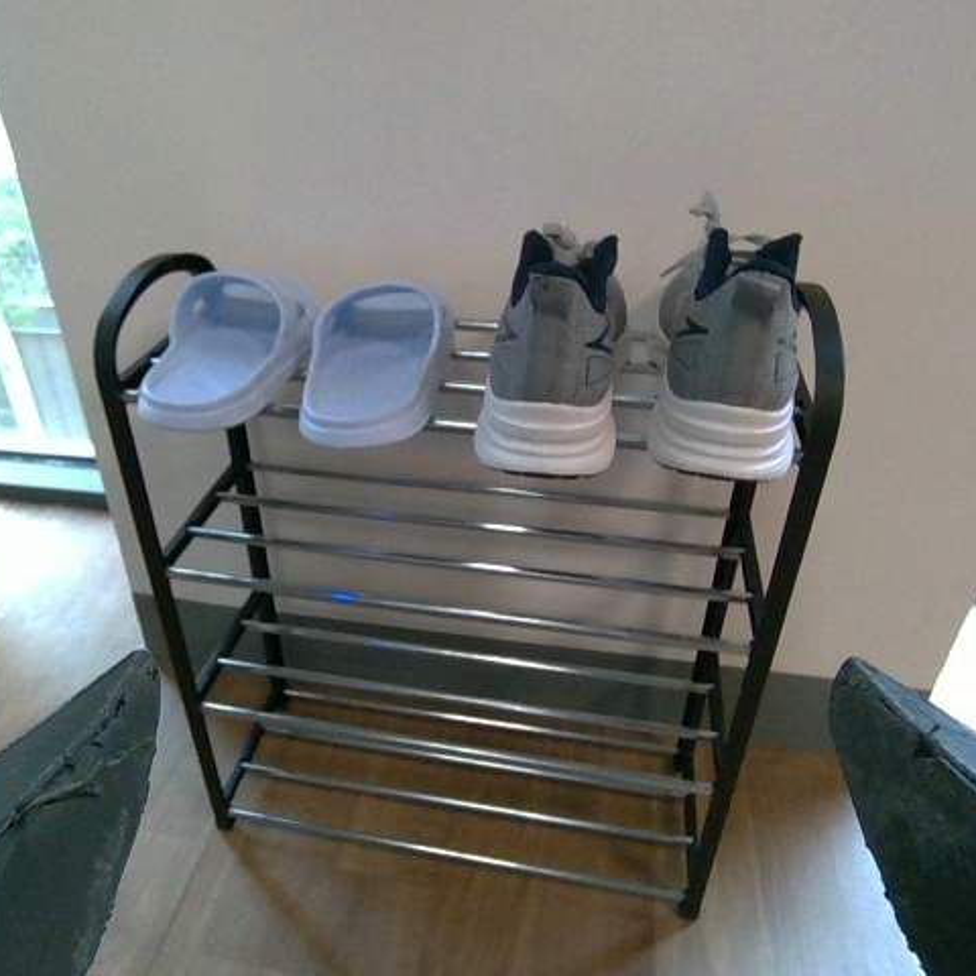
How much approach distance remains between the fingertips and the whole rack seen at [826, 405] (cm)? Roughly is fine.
32
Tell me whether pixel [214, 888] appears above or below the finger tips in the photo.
below
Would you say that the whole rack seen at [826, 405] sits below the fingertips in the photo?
no
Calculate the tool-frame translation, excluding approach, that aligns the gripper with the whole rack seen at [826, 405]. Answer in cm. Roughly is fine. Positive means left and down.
[-20, 10]
